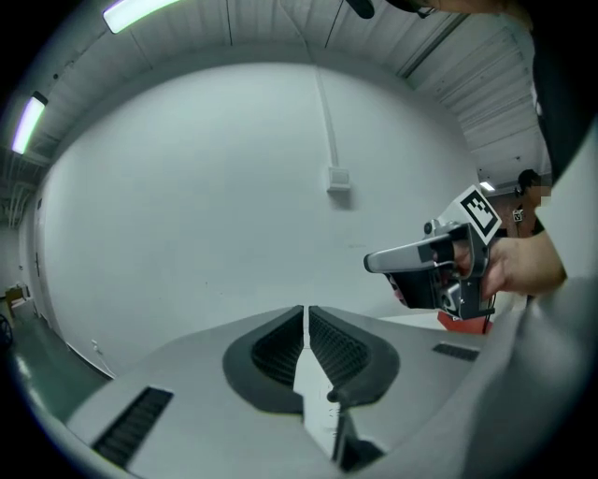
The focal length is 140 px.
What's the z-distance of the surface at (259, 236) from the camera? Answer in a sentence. Looking through the camera, the surface at (259, 236) is about 0.490 metres away.
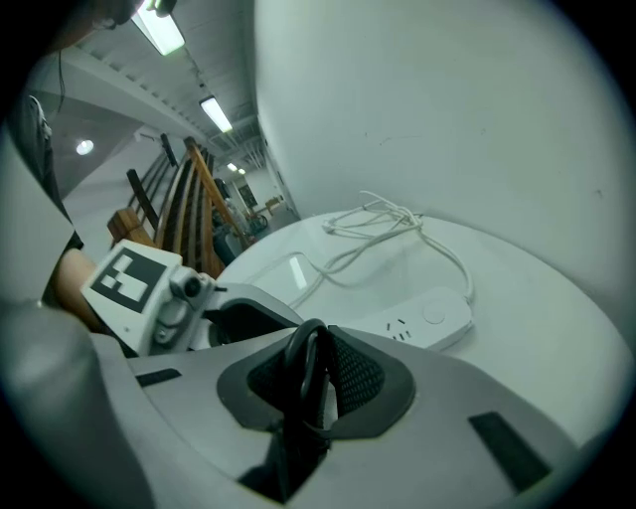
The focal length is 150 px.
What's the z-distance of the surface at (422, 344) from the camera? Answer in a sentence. Looking through the camera, the surface at (422, 344) is about 0.103 metres away.
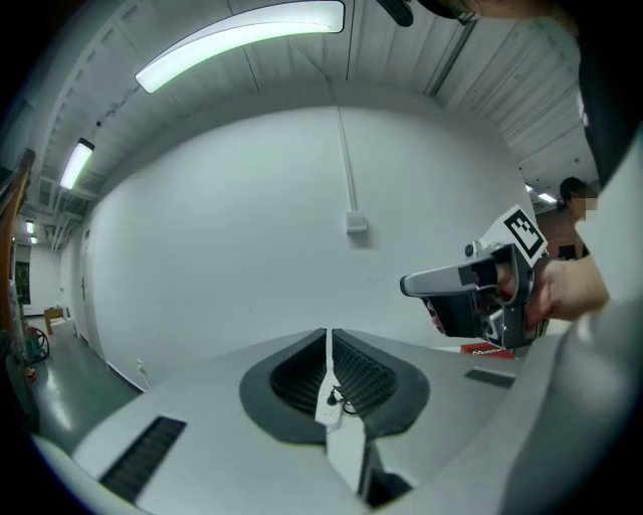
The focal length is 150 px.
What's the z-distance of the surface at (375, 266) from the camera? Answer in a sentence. Looking through the camera, the surface at (375, 266) is about 0.668 metres away.
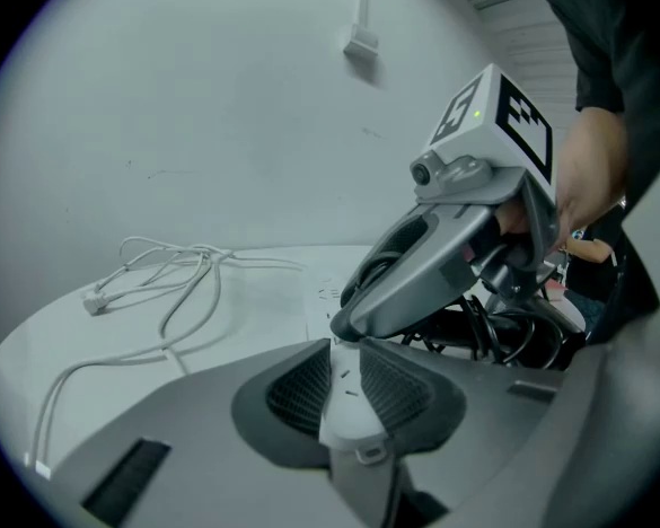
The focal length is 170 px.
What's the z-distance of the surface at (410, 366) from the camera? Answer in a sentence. Looking through the camera, the surface at (410, 366) is about 0.070 metres away.
